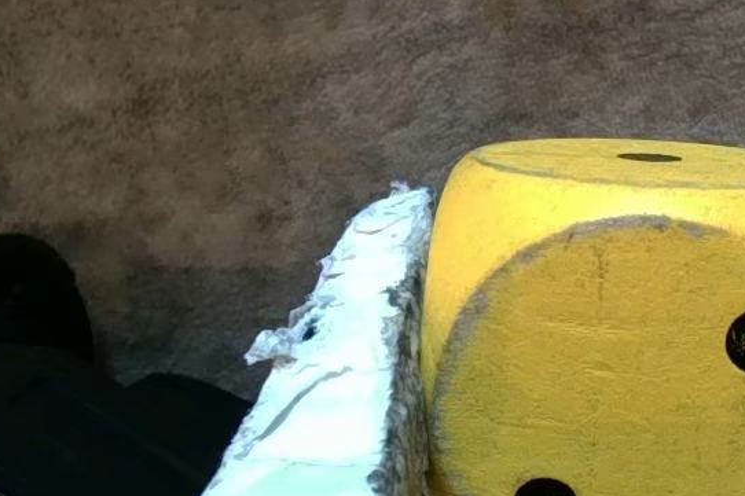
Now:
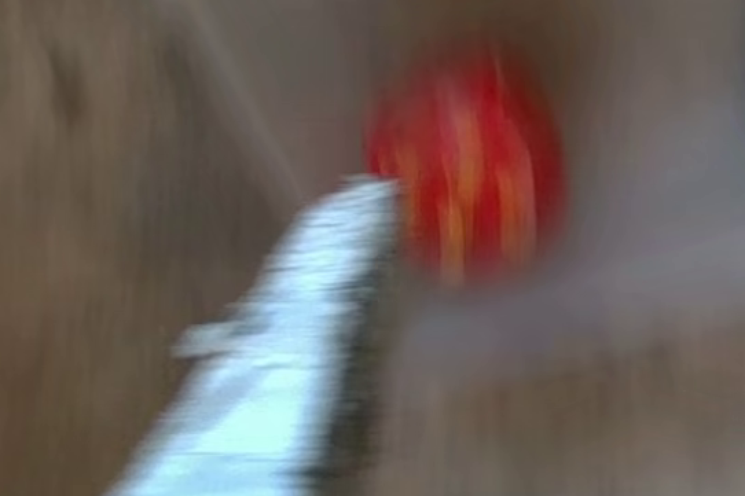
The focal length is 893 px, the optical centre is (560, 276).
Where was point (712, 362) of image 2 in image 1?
[697, 9]
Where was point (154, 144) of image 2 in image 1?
out of view
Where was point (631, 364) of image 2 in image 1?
out of view
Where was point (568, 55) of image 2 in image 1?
out of view
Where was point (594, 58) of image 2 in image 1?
out of view
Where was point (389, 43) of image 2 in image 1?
out of view
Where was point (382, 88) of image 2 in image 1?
out of view
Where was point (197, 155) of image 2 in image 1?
out of view
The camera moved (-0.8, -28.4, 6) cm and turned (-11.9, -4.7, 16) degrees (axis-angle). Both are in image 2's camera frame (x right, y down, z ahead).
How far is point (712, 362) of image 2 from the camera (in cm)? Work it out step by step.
Same point in image 1: (697, 9)
Lens distortion: small
Without the rotation = (697, 9) rotated by (11.9, 4.7, -16) degrees = (673, -255)
Parallax in y = -255 - 362 = -617 px
Pixels from centre = -255 - 276 = -531 px
Depth = (focal length × move down - pixels from centre × move ahead) / parallax = (893 × (-28.4) - (-531) × 6) / (-617) = (-25361.2 - (-3186)) / (-617) = -22175.2 / (-617) = 35.9 cm
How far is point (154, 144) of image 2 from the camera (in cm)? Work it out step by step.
Same point in image 1: out of view, so can't triangulate
Estimated depth ≈ 30.2 cm
